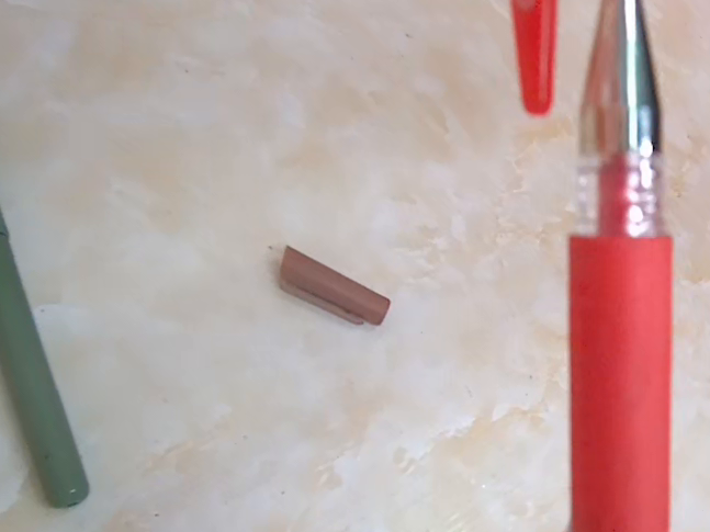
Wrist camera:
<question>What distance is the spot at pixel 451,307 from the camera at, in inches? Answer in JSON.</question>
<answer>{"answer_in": 12.8}</answer>
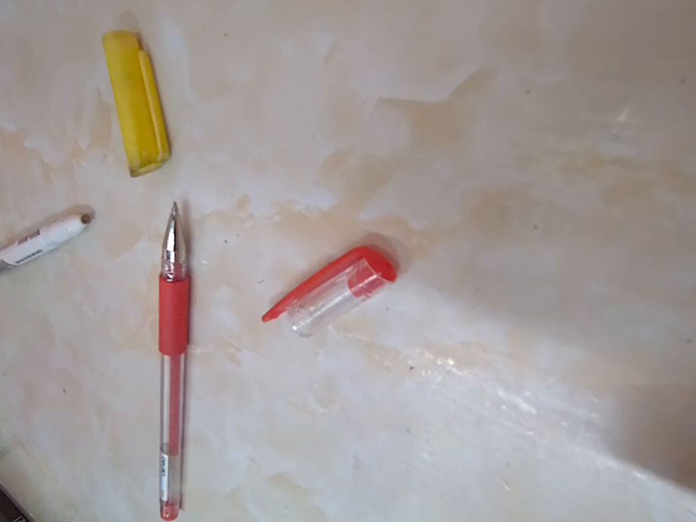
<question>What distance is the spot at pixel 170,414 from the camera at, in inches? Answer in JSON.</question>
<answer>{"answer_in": 7.9}</answer>
